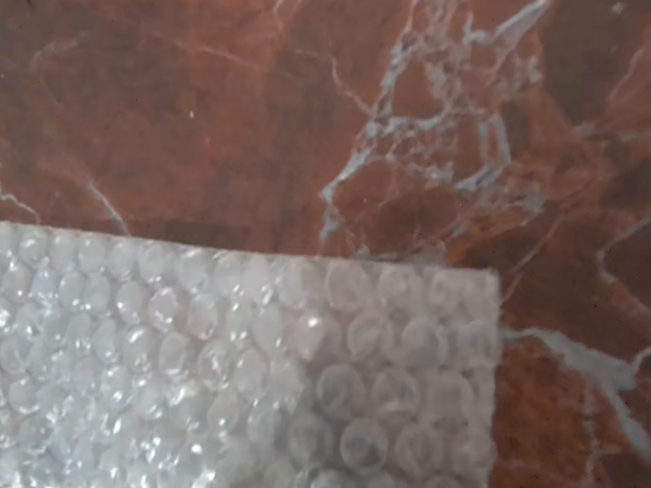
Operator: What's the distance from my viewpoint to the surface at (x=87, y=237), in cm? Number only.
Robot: 13
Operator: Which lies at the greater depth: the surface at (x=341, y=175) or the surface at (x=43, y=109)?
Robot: surface at (x=43, y=109)
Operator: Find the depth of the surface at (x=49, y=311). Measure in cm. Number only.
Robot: 13
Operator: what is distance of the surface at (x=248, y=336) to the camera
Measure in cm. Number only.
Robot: 11
